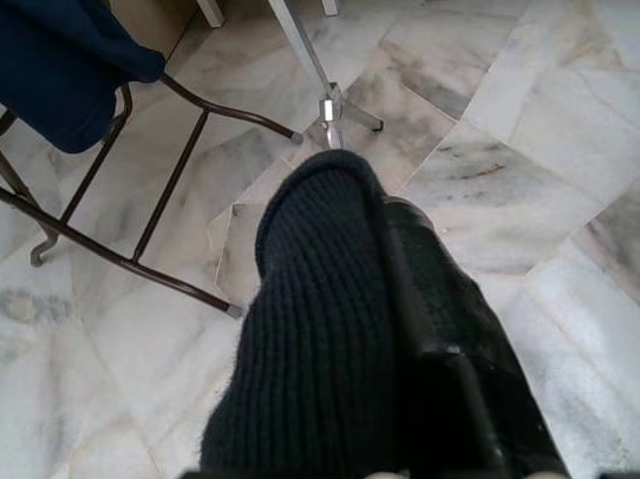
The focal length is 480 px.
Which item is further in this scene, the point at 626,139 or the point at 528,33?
the point at 528,33

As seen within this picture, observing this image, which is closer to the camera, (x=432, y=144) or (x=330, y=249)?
(x=330, y=249)

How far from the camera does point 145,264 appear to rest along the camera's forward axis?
104.3 centimetres

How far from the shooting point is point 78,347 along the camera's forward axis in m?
1.011

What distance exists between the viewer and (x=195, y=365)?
2.981ft

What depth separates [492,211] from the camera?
2.937ft

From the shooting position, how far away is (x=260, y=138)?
3.757 ft

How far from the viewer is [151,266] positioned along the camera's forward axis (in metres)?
1.037

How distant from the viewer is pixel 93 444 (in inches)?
35.37

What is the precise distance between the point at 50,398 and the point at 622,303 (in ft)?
3.555

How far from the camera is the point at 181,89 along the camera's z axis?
1018mm

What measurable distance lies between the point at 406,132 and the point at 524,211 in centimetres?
30.6

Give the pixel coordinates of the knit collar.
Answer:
(320, 307)

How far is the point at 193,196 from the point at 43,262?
427 millimetres

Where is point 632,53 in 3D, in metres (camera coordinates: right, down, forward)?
(0.645, -0.384, 0.988)

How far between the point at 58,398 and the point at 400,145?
890 mm

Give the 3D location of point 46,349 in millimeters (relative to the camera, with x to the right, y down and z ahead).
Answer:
(-604, 243, 1033)

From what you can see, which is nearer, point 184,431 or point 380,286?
point 380,286
